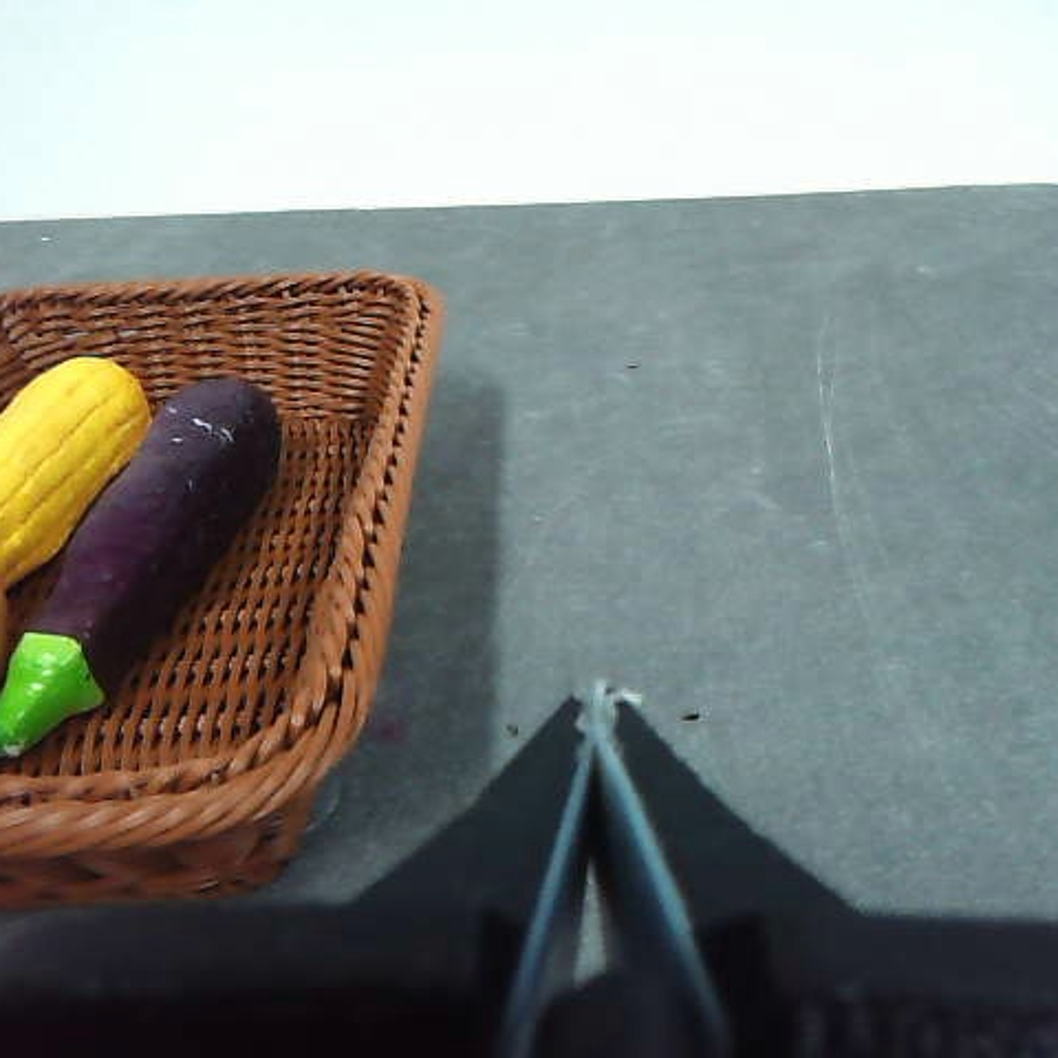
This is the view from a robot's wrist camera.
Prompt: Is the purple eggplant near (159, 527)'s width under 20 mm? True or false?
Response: False

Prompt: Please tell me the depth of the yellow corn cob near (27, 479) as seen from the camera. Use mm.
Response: 316 mm

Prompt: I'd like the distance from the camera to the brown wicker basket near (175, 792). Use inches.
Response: 7.6 in

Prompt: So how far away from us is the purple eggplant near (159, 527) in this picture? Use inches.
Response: 11.9 in

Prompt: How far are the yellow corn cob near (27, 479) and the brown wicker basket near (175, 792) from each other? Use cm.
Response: 17.3 cm

